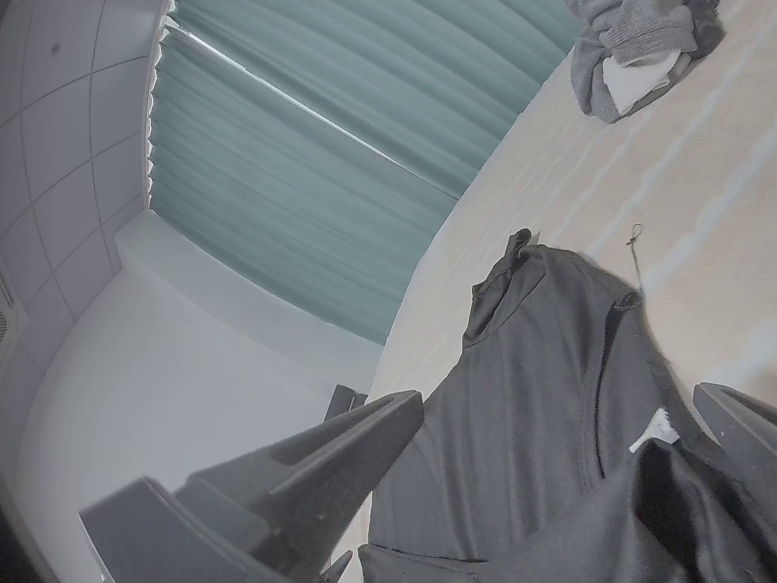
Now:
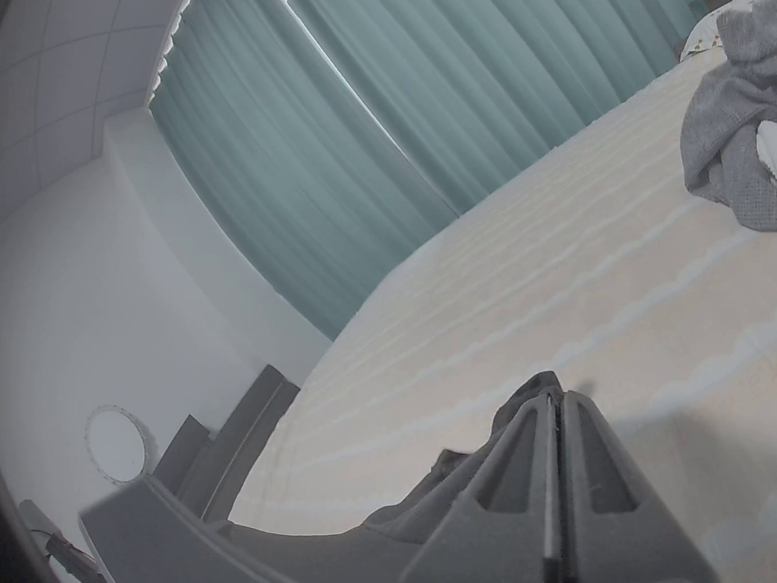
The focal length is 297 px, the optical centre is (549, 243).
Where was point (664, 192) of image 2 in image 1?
[576, 120]
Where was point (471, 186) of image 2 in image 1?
[462, 170]
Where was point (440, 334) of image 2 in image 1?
[467, 265]
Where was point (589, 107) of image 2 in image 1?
[541, 69]
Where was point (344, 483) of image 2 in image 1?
[427, 377]
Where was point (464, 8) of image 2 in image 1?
[405, 21]
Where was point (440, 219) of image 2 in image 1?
[443, 207]
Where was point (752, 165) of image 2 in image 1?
[600, 88]
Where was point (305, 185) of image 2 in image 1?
[320, 218]
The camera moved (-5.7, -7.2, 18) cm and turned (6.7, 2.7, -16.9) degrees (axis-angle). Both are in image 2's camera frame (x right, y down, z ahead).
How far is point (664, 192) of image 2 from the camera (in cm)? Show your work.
Match in image 1: (576, 120)
Lens distortion: small
With the camera's turn undone = (576, 120) rotated by (-6.7, -2.7, 16.9) degrees = (589, 169)
Disparity in x = 589 - 664 = -75 px
Pixels from centre = 589 - 549 = 40 px
Depth = (focal length * move right - pixels from centre * move ahead) / disparity = (297 * (-5.7) - 40 * 18) / (-75) = (-1692.9 - 720) / (-75) = -2412.9 / (-75) = 32.2 cm
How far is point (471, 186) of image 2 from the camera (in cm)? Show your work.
Match in image 1: (462, 170)
Lens distortion: small
With the camera's turn undone = (462, 170) rotated by (-6.7, -2.7, 16.9) degrees = (469, 181)
Disparity in y = 181 - 186 = -5 px, too small to triangulate
Depth by eye: about 147.1 cm
